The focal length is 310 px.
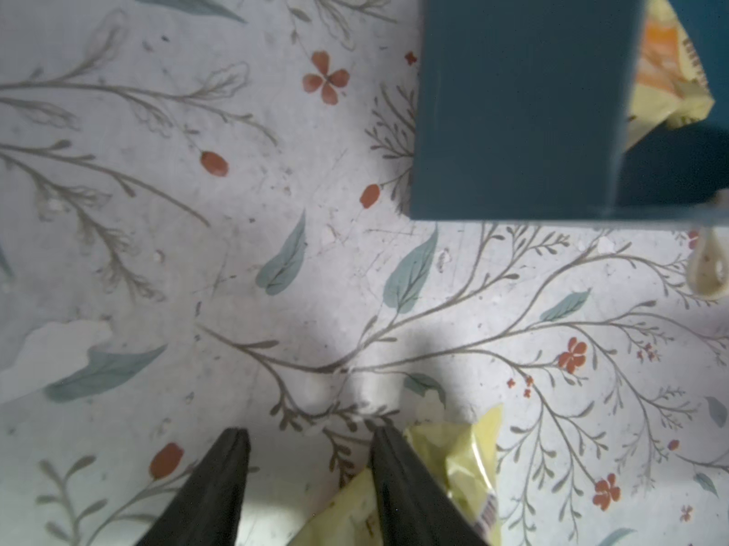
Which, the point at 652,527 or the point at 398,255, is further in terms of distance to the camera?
the point at 652,527

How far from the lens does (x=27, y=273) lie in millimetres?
67

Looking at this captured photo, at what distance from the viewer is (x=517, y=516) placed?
0.142 metres

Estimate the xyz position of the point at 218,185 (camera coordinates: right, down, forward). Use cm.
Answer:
(-4.3, -2.4, 8.4)

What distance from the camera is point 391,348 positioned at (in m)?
0.110

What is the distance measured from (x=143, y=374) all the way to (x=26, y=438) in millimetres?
33

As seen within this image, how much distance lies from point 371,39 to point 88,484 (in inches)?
5.95

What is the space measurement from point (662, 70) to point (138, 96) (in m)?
0.151

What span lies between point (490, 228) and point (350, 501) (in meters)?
0.102

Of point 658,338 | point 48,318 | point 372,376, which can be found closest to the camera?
point 48,318

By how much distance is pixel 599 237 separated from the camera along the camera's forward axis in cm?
14.8

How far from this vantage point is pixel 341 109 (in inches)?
3.82

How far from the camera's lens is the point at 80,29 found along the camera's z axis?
6.7 cm

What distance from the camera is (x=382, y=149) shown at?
0.104 meters

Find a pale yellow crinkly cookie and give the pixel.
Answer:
(469,473)

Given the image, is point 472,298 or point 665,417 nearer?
point 472,298

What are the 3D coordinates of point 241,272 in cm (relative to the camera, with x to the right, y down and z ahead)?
(-3.8, 0.0, 8.8)

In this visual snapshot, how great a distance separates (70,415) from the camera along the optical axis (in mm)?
73
